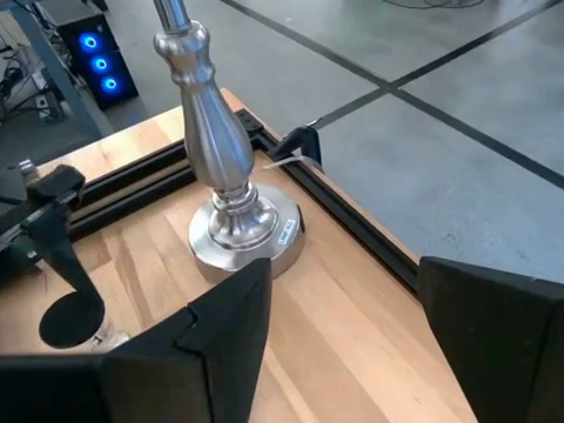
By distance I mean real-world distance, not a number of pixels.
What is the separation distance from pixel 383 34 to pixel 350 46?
275mm

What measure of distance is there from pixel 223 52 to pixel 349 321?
272.0 cm

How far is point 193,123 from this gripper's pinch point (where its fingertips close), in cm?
25.4

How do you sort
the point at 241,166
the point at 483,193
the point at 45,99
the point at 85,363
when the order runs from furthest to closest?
the point at 45,99 > the point at 483,193 > the point at 241,166 > the point at 85,363

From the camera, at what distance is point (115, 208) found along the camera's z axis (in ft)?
1.653

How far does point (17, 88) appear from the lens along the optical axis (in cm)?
230.9

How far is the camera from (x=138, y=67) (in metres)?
2.697

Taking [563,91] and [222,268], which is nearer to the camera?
[222,268]

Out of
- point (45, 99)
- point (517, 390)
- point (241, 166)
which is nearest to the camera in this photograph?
point (517, 390)

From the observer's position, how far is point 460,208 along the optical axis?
4.880 ft

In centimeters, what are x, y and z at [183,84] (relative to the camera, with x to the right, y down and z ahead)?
(-7.3, -9.6, 29.3)

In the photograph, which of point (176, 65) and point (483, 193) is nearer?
point (176, 65)

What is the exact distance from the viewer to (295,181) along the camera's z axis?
50.9 centimetres

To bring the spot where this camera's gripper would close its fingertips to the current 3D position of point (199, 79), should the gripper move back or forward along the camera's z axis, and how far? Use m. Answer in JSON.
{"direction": "forward", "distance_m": 0.183}

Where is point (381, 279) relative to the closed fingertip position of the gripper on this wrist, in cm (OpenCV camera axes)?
(8.6, 5.3, 28.8)

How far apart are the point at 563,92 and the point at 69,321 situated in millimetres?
2407

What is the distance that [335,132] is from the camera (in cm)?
193.9

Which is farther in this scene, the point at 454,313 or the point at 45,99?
the point at 45,99

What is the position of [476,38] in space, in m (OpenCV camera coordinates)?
(1.289, -1.150, 2.400)

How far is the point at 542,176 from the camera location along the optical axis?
5.001ft

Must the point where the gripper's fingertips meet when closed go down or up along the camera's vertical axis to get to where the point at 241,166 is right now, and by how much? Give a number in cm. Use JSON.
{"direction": "up", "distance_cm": 6.0}

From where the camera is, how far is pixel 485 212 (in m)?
1.452

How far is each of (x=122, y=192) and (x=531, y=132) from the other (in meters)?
1.878

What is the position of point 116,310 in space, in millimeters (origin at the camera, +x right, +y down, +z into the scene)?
(-174, 106, 420)

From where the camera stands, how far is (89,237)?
49.8 centimetres

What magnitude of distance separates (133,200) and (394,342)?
364mm

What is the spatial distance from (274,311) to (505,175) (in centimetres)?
154.5
